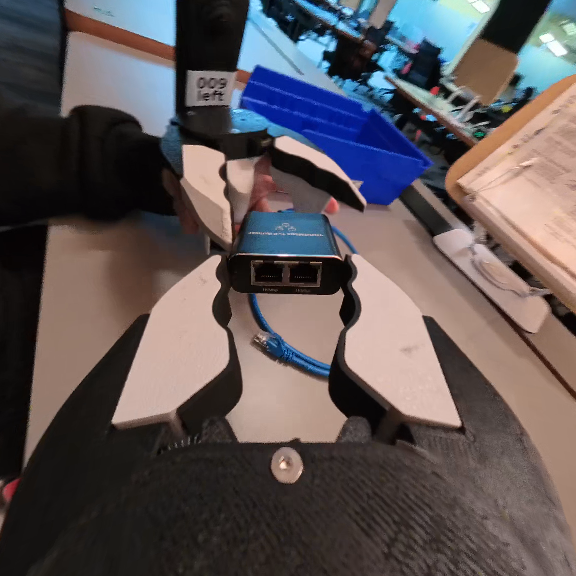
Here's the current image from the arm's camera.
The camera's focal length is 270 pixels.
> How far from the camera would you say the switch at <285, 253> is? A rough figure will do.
120 millimeters.
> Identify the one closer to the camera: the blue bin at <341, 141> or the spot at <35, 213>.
The spot at <35, 213>.
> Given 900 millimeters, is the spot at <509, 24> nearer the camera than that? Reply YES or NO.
NO.
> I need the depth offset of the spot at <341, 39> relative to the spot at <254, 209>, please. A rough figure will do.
2562 millimeters.
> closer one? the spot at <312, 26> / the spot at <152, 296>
The spot at <152, 296>.
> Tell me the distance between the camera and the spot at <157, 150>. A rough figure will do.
238 millimeters.
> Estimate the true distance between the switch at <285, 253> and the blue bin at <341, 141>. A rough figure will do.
313 millimeters.
